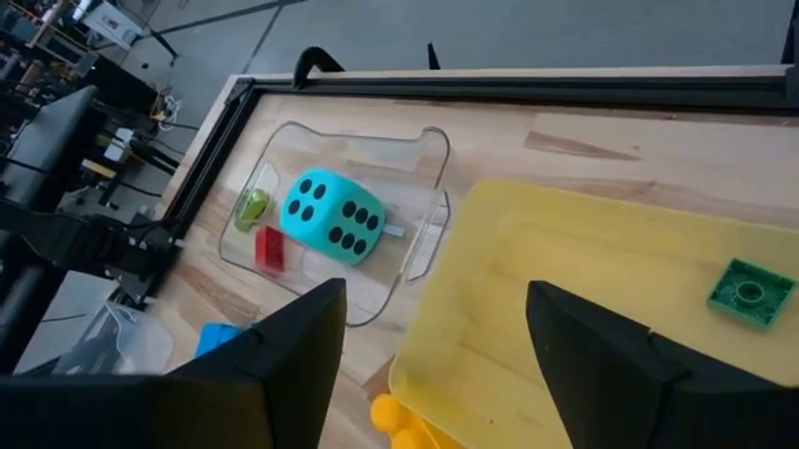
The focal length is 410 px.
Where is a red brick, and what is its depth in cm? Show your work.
Position in the image: (270, 247)
Edges: (269, 226), (269, 272)
Size in pixels = 272 − 226 = 46 px
Actual size ≈ 6.1 cm
Distance = focal length × actual size / size in pixels = 410 × 6.1 / 46 = 54.4 cm
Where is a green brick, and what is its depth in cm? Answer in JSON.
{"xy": [749, 289], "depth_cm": 24.6}
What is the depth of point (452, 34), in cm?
180.4
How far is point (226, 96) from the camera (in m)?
0.81
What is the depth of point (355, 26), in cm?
229.0
